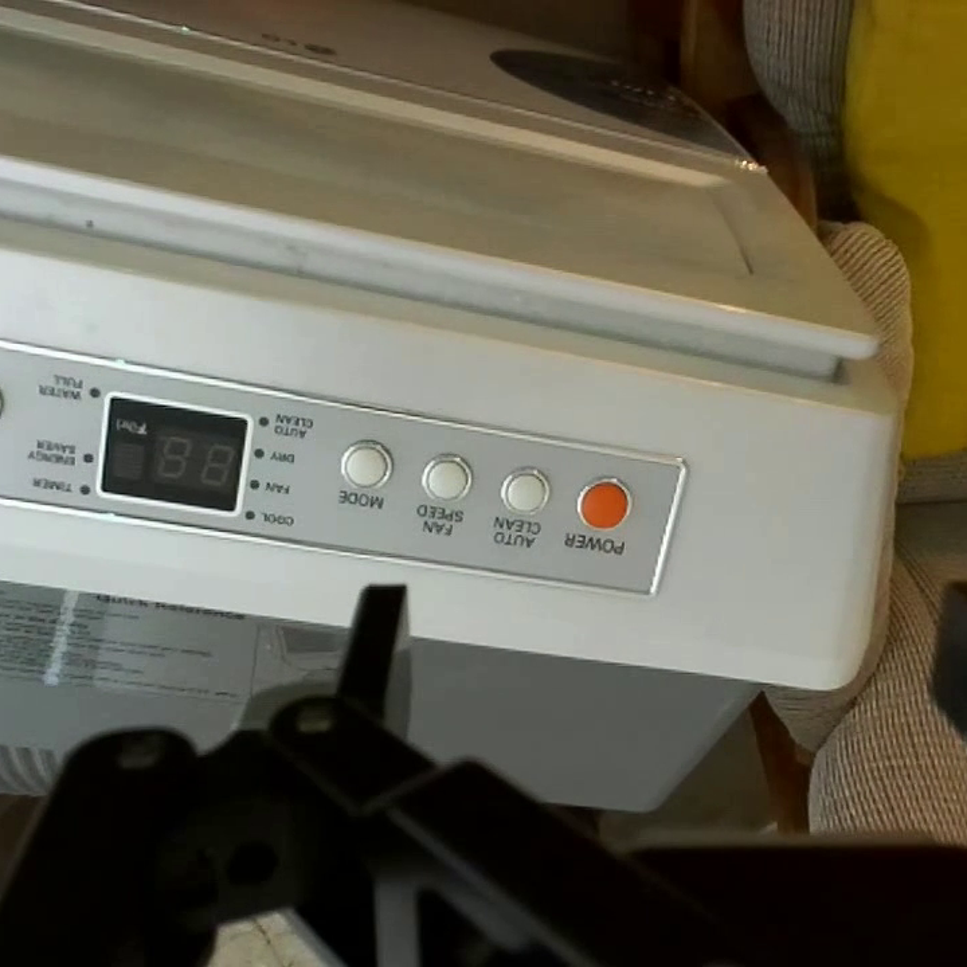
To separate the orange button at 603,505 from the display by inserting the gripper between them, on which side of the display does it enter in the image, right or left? Right
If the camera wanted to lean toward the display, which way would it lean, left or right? Left
